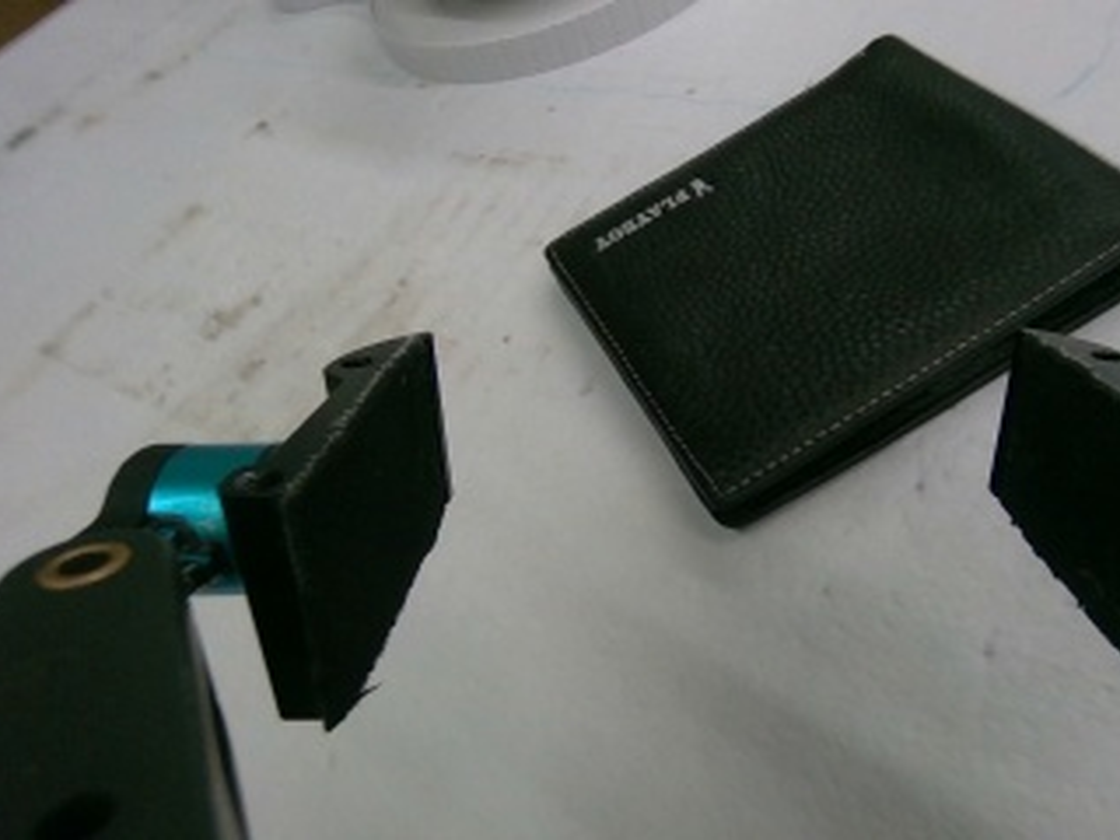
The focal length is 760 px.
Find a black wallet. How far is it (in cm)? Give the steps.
Pixel: (806, 288)
Edges: (639, 394), (1054, 134)
Size in pixels = sqrt((1054 - 639)^2 + (394 - 134)^2) = 490 px
Real size ≈ 10.6 cm
Distance from the camera = focal length * real size / size in pixels = 760 * 10.6 / 490 = 16.4 cm
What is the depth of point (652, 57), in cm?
25.8
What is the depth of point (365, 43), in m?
0.327
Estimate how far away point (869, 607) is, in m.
0.136
